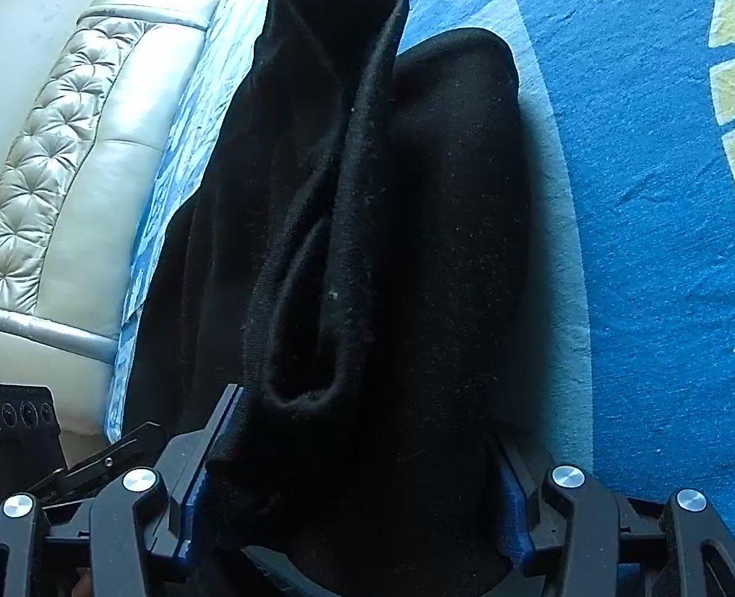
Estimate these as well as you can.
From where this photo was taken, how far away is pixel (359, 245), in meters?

about 0.084 meters

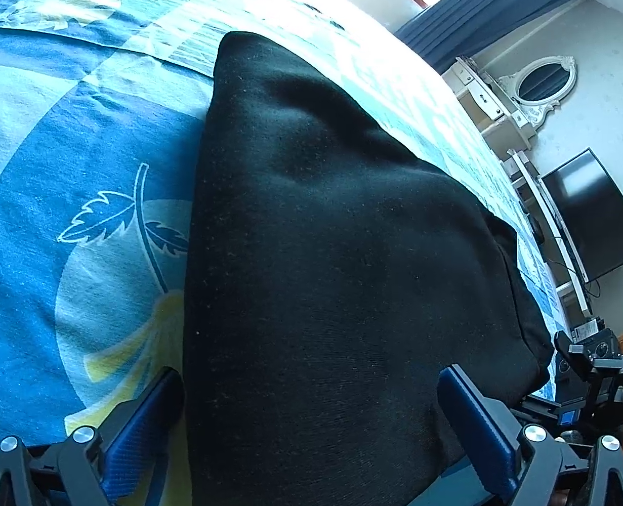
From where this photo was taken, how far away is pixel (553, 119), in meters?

about 1.880 meters

